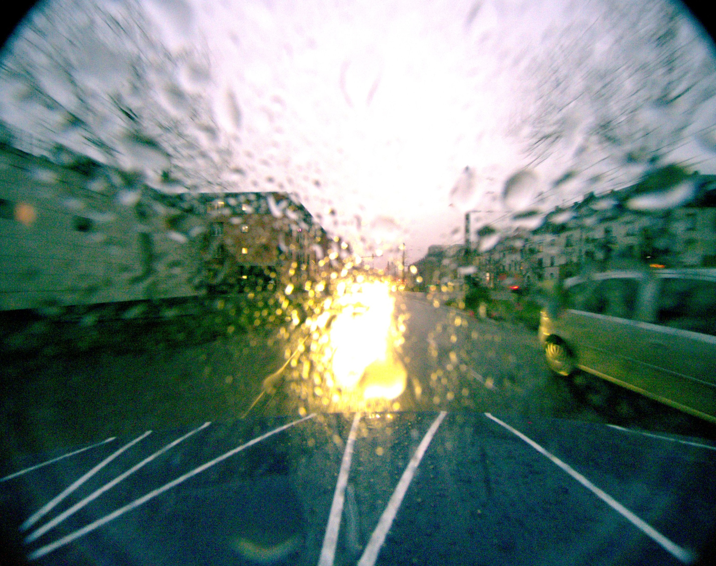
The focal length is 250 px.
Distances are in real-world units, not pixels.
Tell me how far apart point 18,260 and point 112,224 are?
3.64 meters

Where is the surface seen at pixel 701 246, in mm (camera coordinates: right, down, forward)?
(44915, -5178, 32978)

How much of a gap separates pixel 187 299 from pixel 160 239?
4.17 metres

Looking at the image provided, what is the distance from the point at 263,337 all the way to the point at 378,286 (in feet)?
98.6

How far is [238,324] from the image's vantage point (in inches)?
332

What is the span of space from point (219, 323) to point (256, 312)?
8.93 feet

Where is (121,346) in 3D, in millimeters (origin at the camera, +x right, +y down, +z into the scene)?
(-5252, 1332, 5555)

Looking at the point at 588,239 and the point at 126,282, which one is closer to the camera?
the point at 126,282

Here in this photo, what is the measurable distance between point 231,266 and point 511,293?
3608 centimetres

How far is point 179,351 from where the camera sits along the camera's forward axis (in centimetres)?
561

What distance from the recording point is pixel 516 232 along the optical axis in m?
72.9

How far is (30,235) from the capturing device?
8.79m

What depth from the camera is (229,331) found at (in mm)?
7307

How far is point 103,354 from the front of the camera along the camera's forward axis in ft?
16.8

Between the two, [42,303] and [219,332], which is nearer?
[219,332]

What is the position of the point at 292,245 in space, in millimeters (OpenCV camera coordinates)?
(-10177, -6161, 38235)

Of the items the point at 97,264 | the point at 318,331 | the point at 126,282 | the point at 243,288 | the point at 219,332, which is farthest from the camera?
the point at 243,288

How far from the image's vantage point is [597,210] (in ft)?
140

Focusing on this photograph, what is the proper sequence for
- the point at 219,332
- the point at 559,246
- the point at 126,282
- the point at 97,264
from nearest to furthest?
the point at 219,332 < the point at 97,264 < the point at 126,282 < the point at 559,246

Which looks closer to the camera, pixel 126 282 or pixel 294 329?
pixel 294 329

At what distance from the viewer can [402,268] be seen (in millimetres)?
49887

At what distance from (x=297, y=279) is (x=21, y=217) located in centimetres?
3208

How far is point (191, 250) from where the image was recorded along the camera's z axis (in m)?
16.6
